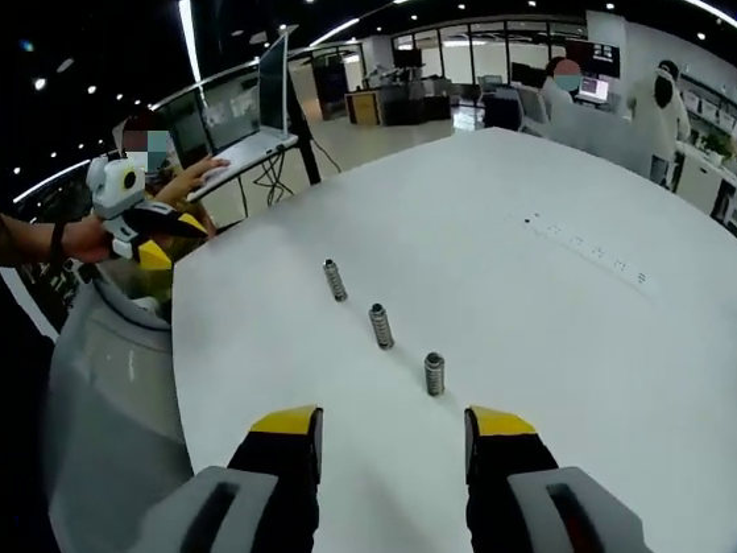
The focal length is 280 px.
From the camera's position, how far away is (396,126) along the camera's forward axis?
4.401 m

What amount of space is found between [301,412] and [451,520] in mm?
168

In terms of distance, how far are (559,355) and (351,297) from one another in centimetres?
25.7

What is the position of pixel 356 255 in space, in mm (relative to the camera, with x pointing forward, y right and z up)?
(422, -18, 32)

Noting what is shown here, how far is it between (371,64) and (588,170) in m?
5.857

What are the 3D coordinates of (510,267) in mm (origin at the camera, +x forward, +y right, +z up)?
(340, 190, 14)

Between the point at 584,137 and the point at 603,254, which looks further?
the point at 584,137

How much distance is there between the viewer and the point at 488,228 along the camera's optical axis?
41.3cm

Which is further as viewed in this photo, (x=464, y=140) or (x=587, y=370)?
(x=464, y=140)

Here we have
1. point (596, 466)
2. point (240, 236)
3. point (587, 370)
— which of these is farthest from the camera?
point (240, 236)

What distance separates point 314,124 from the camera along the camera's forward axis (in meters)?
5.389

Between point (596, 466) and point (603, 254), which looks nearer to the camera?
point (596, 466)

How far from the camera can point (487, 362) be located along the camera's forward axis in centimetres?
24.8

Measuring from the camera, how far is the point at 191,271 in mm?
514

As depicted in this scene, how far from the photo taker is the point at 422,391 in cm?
24.2

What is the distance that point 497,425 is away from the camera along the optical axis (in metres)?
0.080

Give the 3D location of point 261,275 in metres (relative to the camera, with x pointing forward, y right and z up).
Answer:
(0.439, -0.177, 0.003)

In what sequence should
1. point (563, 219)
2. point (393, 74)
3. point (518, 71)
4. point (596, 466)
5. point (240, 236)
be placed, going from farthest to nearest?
point (393, 74)
point (518, 71)
point (240, 236)
point (563, 219)
point (596, 466)

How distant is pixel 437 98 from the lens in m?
4.129

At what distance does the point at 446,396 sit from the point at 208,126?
20.466ft

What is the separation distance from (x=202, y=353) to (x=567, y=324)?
468mm

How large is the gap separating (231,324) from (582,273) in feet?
1.636

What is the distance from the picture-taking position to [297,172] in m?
3.180
